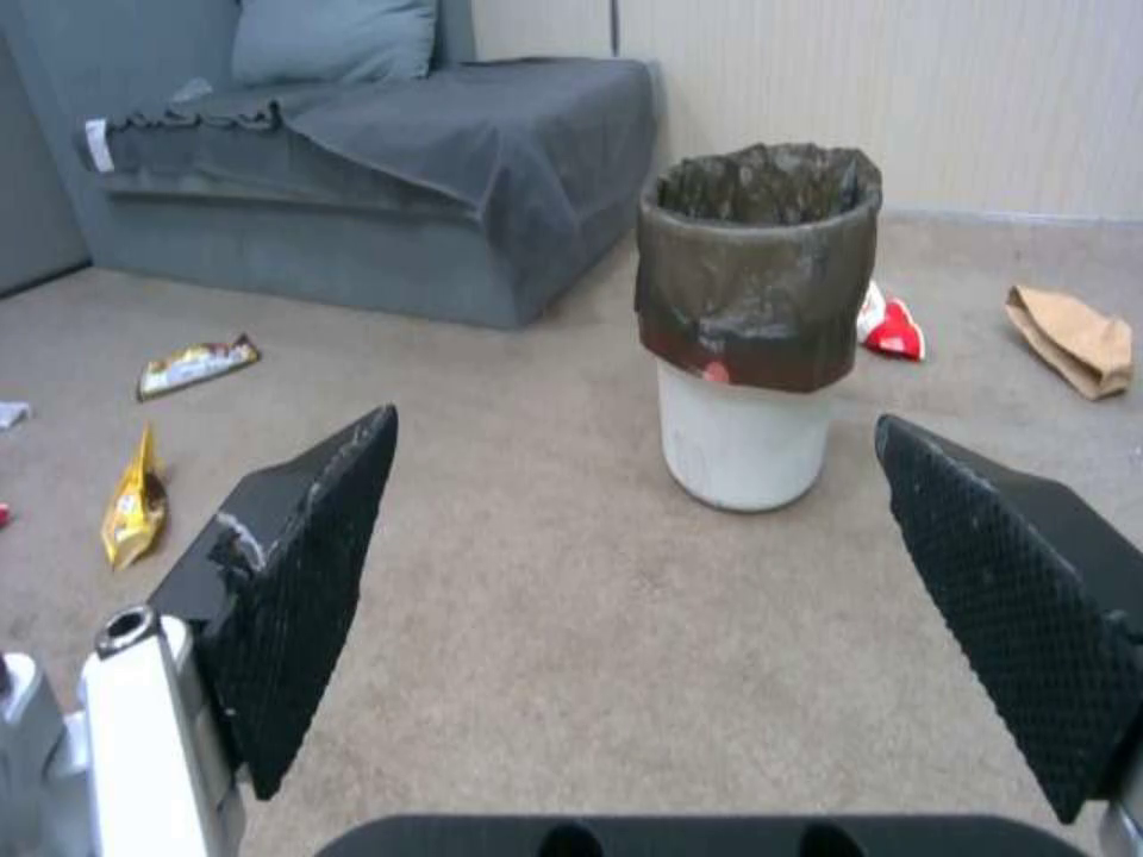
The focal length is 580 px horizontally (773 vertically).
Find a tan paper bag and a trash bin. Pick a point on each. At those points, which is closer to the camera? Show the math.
Tan paper bag: pixel (1081, 343), depth ~ 82.4 cm
Trash bin: pixel (760, 233), depth ~ 53.5 cm
Compare the depths: 53.5 < 82.4
Answer: trash bin
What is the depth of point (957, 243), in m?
1.258
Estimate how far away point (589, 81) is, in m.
1.234
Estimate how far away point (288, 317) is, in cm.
126.4
